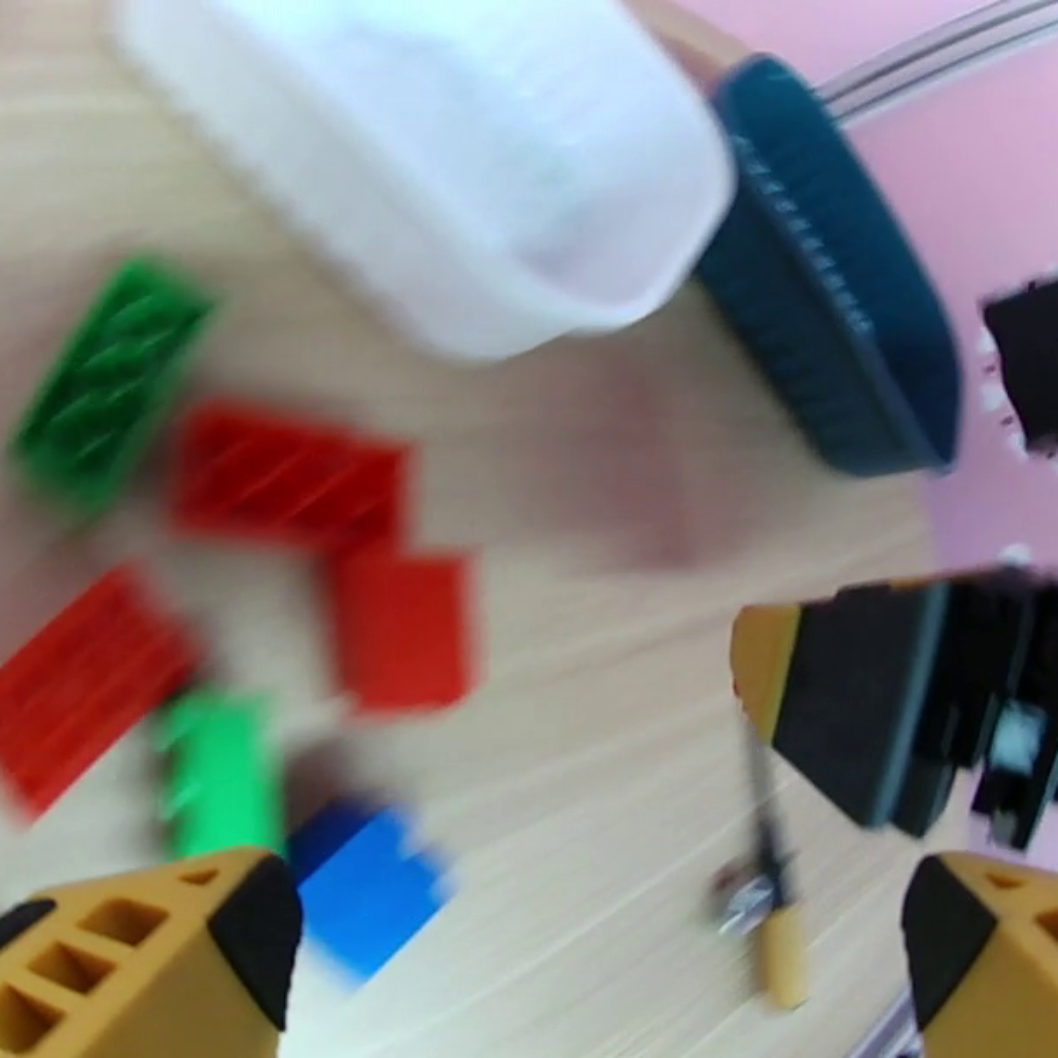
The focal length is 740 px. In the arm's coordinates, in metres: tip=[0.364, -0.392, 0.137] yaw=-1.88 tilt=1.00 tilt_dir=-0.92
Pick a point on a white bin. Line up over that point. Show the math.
White bin: pixel (510, 167)
Where the gripper would land: (315, 819)
Gap right in the image ≈ 0.051 m
Gap up in the image ≈ 0.245 m
Image right, in the arm's axes = (cos(yaw), sin(yaw)) = (cos(-1.88), sin(-1.88)) = (-0.304, -0.953)
Image up, in the arm's axes = (-sin(yaw), cos(yaw)) = (0.953, -0.304)
Move = gap right * image right + gap up * image up = 0.051 * (-0.304, -0.953) + 0.245 * (0.953, -0.304) = (0.218, -0.123) m
New position = tip + move = (0.364, -0.392) + (0.218, -0.123) = (0.582, -0.515) m
Distance to move = sqrt(0.218^2 + (-0.123)^2) = 0.250 m
Already lined up (within 0.02 m)? 0.250 >= 0.02, so no
